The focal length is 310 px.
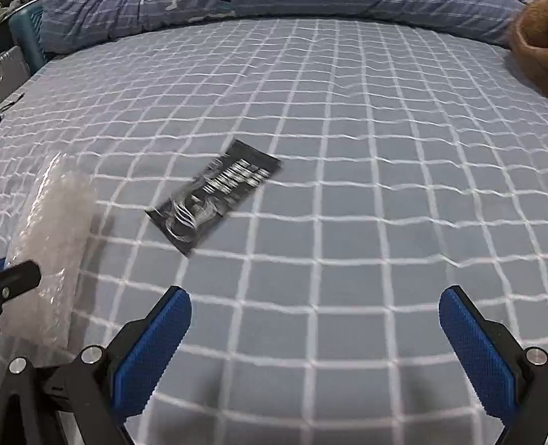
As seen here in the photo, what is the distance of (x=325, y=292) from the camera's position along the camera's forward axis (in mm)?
202

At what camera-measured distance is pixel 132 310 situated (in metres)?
0.21

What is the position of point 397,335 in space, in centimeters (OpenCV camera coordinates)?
(7.5, 7.2, 17.4)

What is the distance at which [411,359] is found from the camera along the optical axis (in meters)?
0.16

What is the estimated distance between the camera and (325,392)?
0.16m

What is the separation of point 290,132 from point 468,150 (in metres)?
0.20

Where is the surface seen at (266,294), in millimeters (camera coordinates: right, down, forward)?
(-6, 48, 206)

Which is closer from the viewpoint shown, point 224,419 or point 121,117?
point 224,419

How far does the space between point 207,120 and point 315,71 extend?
199 mm

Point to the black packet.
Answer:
(215, 192)

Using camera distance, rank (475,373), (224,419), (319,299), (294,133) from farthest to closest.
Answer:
1. (294,133)
2. (319,299)
3. (224,419)
4. (475,373)

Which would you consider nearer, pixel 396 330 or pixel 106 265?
pixel 396 330

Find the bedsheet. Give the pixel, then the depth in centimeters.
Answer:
(360,159), 28.2 centimeters

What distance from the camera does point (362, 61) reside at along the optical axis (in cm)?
46.3

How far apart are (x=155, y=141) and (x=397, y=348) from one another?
0.32 meters

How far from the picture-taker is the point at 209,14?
0.69 meters

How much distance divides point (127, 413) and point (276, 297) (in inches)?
5.81

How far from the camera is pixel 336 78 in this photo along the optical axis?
0.42 meters

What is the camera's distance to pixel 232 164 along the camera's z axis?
0.29 meters
